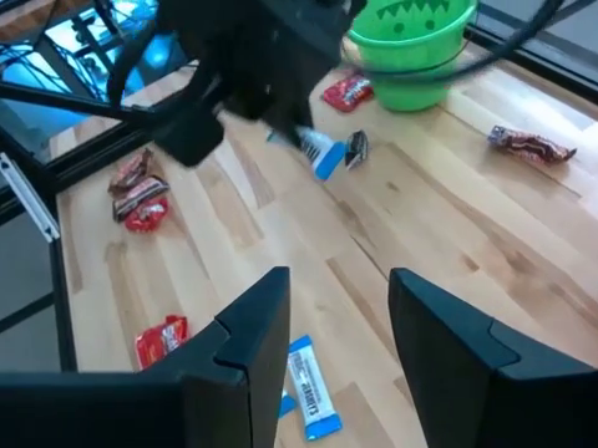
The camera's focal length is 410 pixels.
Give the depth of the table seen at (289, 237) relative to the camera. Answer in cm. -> roughly 51.8 cm
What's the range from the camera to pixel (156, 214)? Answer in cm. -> roughly 58.0 cm
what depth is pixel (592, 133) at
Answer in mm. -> roughly 479 mm
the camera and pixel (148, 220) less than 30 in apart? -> yep
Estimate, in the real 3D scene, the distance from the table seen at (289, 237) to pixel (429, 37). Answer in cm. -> roughly 28.8 cm
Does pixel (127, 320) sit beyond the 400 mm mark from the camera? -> yep
